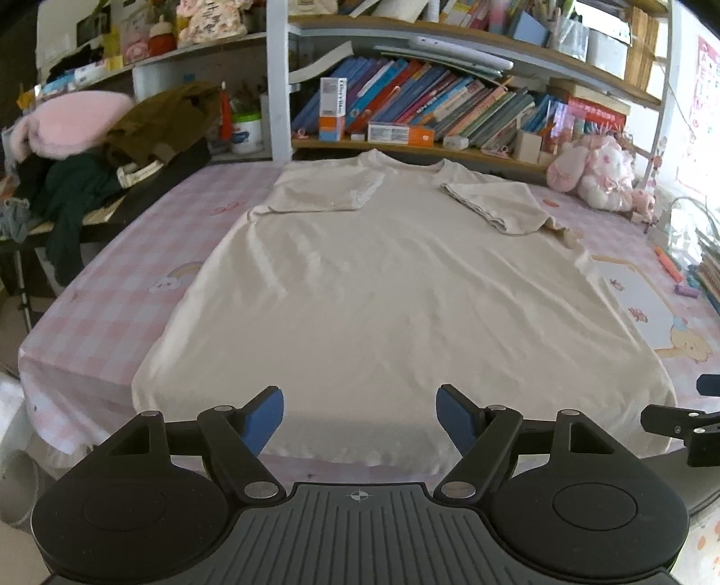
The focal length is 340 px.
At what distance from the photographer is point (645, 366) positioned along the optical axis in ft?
0.81

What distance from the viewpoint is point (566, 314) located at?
30.9 centimetres

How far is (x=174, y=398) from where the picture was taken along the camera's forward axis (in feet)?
0.74

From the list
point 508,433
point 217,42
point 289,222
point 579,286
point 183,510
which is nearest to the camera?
point 183,510

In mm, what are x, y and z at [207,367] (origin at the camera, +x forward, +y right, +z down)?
(247, -122, 48)

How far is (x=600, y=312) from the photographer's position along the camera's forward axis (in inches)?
12.25

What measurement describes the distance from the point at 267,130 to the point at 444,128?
0.42 metres

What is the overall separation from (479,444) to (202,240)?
0.43 metres

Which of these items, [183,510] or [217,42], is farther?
[217,42]

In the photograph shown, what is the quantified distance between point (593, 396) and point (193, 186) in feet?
2.30

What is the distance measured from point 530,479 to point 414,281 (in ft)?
0.95

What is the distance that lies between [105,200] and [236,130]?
13.82 inches

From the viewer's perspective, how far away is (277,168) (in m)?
0.64

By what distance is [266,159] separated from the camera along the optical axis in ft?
2.36

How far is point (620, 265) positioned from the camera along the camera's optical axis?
1.371 feet

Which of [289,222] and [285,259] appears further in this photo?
[289,222]

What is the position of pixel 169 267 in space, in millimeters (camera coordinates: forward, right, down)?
(359, -231, -49)

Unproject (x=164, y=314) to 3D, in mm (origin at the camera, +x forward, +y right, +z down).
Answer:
(296, -196, 6)

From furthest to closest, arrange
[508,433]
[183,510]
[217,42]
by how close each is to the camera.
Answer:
[217,42], [508,433], [183,510]

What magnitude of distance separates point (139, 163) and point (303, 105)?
401 millimetres

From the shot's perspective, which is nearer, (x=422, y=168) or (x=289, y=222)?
(x=289, y=222)

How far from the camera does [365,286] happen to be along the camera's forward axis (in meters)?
0.33

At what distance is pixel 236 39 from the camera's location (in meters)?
0.53
